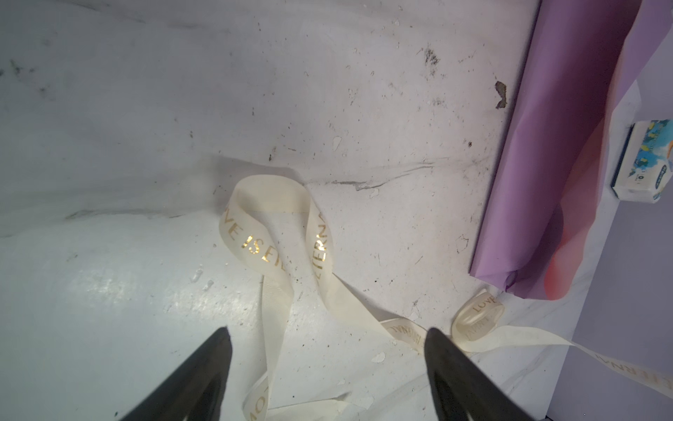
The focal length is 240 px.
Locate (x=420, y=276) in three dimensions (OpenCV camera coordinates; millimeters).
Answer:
(97, 71, 259)

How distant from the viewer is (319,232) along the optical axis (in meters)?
0.191

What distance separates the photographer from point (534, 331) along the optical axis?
44.0cm

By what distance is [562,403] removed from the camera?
0.588 meters

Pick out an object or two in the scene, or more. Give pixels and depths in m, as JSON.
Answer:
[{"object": "cream ribbon", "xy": [253, 242], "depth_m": 0.166}]

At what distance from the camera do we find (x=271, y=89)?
0.157m

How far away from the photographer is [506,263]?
30.2 centimetres

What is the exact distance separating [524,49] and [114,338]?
45.9 centimetres

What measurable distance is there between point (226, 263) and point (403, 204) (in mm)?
162

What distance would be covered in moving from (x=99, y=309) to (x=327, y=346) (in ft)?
0.534

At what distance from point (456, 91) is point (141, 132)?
26.5cm

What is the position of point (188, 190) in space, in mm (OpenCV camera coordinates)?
(-87, -9, 144)

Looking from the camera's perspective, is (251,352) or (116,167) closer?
(116,167)

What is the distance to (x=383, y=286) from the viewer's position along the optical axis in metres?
0.235

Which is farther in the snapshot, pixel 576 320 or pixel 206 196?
pixel 576 320

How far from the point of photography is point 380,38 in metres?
0.190

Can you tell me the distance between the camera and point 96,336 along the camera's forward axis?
13.4 centimetres

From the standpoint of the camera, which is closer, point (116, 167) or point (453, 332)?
point (116, 167)
